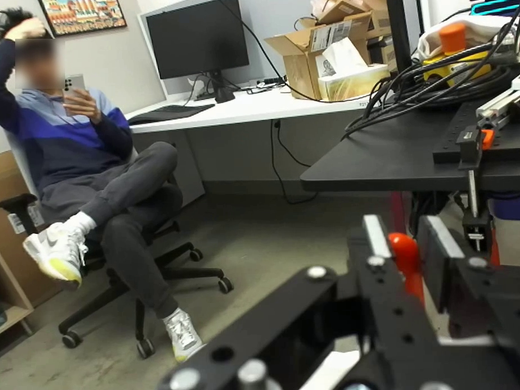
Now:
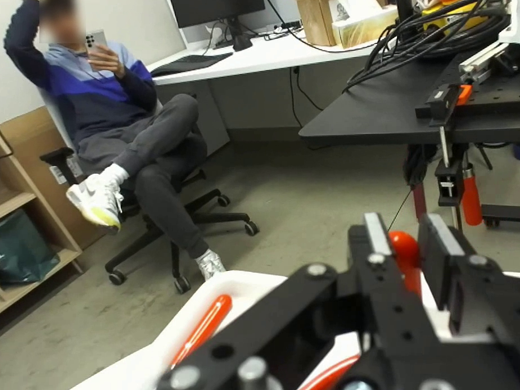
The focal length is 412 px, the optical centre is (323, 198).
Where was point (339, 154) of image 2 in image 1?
[318, 209]
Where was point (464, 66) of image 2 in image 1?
[481, 110]
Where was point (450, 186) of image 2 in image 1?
[479, 238]
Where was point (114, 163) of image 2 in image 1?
[81, 212]
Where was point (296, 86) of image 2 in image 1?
[277, 140]
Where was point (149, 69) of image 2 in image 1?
[126, 117]
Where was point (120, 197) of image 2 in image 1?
[83, 248]
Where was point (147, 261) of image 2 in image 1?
[107, 320]
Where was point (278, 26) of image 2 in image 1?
[261, 82]
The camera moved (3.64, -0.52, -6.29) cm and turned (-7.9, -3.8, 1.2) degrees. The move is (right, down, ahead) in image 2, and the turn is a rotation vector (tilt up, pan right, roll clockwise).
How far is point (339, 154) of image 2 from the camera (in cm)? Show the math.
Same point in image 1: (318, 209)
Lens distortion: small
Without the rotation = (318, 209) rotated by (7.9, 3.8, -1.2) degrees = (345, 152)
Shift in x = 345 - 339 = 6 px, too small to triangulate
Estimated depth ~ 239.7 cm
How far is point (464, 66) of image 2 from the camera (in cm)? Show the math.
Same point in image 1: (481, 110)
Lens distortion: small
Without the rotation = (481, 110) rotated by (7.9, 3.8, -1.2) degrees = (518, 41)
Shift in x = 518 - 464 = 54 px
Pixels from centre = 518 - 323 = 195 px
Depth = (focal length * move right - pixels from centre * move ahead) / shift = (412 * 3.64 - 195 * (-6.29)) / 54 = (1499.68 - (-1226.55)) / 54 = 2726.23 / 54 = 50.5 cm
